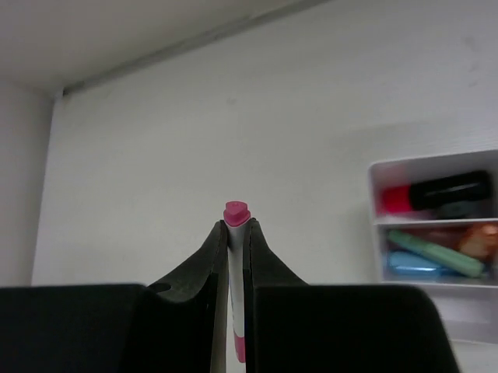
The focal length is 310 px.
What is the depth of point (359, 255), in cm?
36.2
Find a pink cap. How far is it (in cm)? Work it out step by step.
Location: (236, 214)
Edges: (223, 214), (250, 214)
Apparent span = 250 - 223 = 27 px
Actual span ≈ 1.2 cm
Depth = focal length · actual span / apparent span = 310 · 1.2 / 27 = 13.8 cm
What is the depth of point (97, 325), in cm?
3.1
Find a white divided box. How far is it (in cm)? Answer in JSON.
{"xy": [465, 301], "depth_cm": 30.2}
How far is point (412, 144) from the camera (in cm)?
35.3
